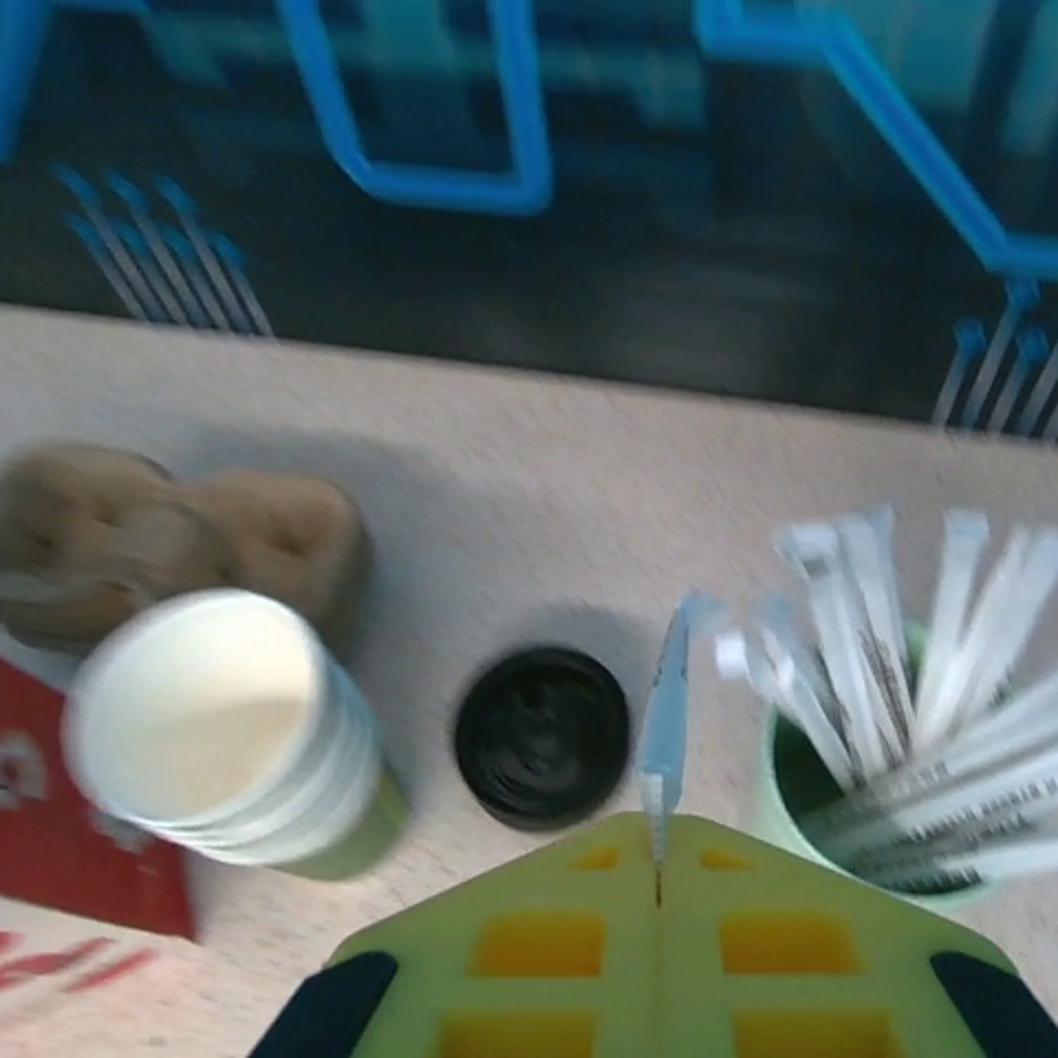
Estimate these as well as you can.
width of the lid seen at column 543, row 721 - 8.9 cm
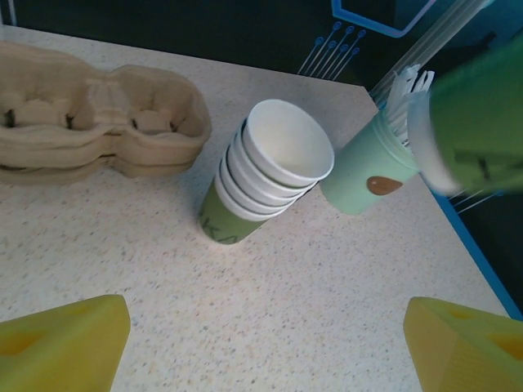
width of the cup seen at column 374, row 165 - 9.6 cm
